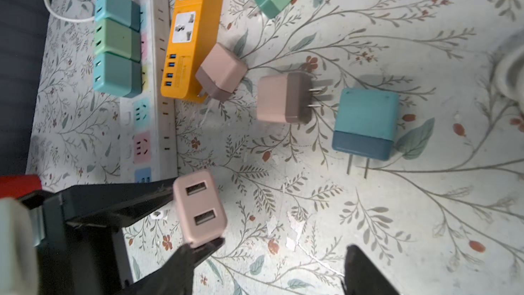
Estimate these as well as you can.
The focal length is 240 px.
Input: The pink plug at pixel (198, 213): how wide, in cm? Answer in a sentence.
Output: In reality, the pink plug at pixel (198, 213) is 2.6 cm wide.
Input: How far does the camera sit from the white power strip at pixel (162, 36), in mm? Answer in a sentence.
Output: The camera is separated from the white power strip at pixel (162, 36) by 327 mm.
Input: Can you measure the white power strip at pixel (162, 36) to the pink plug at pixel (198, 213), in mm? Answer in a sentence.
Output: The distance separating the white power strip at pixel (162, 36) and the pink plug at pixel (198, 213) is roughly 263 mm.
